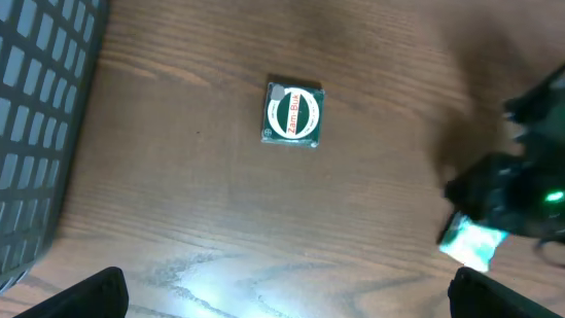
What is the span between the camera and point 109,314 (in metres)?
0.09

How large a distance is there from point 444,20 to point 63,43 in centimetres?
41.6

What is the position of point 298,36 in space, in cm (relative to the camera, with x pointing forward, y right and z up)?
(39.9, 1.9, 14.4)

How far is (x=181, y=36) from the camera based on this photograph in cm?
38.6

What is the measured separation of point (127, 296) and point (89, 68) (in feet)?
1.07

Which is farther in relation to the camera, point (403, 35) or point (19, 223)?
point (403, 35)

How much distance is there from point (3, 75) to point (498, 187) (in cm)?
37.7

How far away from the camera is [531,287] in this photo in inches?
15.38

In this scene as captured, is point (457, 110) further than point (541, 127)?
Yes

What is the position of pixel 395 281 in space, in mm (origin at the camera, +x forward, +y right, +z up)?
(379, 131, -142)

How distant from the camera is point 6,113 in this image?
9.10 inches

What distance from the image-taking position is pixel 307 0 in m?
0.40

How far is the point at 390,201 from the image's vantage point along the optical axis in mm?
388

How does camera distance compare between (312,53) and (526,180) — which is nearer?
(526,180)

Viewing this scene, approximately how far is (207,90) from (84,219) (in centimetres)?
19.4

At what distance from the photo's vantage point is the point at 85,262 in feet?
1.16

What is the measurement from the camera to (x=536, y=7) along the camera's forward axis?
43.1 cm

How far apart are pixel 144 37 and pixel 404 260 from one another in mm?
393

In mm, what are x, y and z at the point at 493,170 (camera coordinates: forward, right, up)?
(274, 176, -10)

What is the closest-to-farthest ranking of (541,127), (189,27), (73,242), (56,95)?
(541,127) < (56,95) < (73,242) < (189,27)

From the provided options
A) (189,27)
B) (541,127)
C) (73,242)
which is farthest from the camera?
(189,27)

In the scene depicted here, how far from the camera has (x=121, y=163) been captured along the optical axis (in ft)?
1.20

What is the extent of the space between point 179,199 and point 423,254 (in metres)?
0.29
